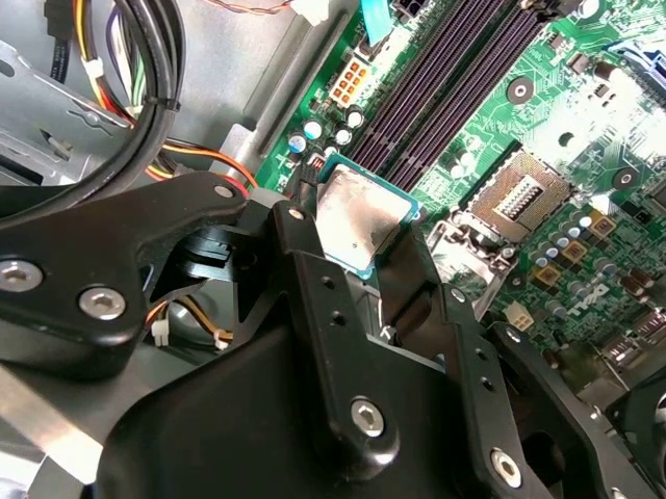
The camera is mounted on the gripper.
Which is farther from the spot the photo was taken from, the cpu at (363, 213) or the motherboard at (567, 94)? The motherboard
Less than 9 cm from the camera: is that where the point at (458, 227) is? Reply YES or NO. NO
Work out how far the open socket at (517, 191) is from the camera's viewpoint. Approx. 20.7 cm
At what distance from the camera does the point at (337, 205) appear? Approx. 14.7 cm
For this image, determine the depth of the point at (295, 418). Approx. 6.6 cm
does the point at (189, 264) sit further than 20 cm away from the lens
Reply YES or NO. NO
